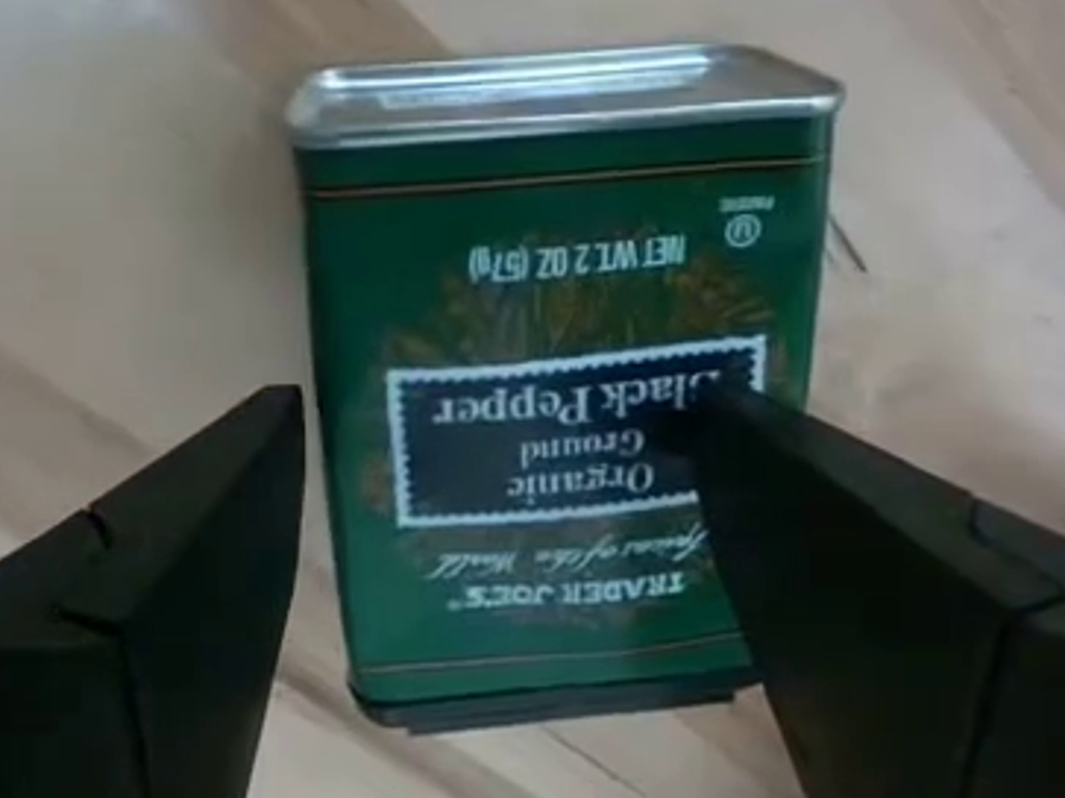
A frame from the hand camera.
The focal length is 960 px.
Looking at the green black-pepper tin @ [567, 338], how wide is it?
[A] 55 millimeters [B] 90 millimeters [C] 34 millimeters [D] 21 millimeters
[A] 55 millimeters
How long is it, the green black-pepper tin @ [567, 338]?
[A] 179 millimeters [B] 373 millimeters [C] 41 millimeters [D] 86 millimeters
[D] 86 millimeters
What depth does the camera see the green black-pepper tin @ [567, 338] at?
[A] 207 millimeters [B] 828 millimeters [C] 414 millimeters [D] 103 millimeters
[D] 103 millimeters
